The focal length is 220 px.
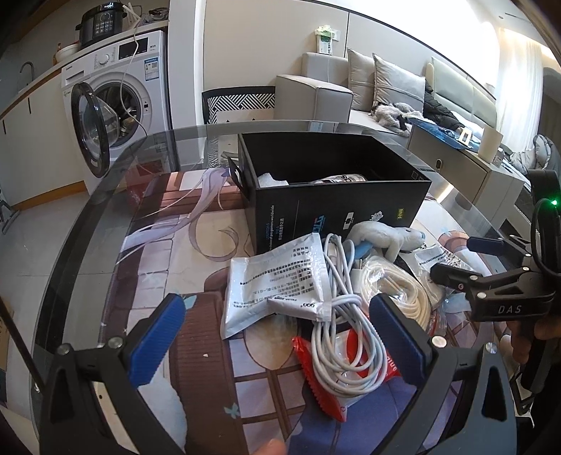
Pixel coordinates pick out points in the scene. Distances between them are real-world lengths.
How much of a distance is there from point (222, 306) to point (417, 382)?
13.9 centimetres

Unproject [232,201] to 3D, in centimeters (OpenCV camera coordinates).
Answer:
(-5.6, -3.0, 25.2)

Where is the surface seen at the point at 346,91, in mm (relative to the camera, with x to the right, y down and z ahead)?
(289, -598, 799)

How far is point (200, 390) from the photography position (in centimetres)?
10.5

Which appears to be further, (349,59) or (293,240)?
(349,59)

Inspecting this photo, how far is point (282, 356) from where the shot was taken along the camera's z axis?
130 millimetres

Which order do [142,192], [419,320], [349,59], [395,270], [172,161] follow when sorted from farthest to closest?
1. [349,59]
2. [172,161]
3. [142,192]
4. [395,270]
5. [419,320]

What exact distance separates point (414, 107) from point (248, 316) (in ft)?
5.352

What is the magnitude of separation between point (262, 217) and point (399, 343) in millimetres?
119

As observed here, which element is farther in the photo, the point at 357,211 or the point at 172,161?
the point at 172,161

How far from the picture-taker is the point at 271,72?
129.0 cm

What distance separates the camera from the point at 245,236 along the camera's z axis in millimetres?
212

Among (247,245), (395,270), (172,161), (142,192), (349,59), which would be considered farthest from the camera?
(349,59)

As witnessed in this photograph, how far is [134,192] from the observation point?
0.857 feet

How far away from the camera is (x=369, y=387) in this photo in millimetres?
86

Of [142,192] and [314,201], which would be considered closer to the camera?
[314,201]

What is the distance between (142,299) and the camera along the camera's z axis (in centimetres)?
14.8

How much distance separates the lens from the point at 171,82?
779mm

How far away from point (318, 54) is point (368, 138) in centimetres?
141.7

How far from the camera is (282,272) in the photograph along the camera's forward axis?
0.150 m

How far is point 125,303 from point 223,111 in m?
1.575

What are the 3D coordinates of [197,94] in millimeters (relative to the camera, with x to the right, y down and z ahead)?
(-442, -717, 955)

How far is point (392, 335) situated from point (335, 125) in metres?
0.608
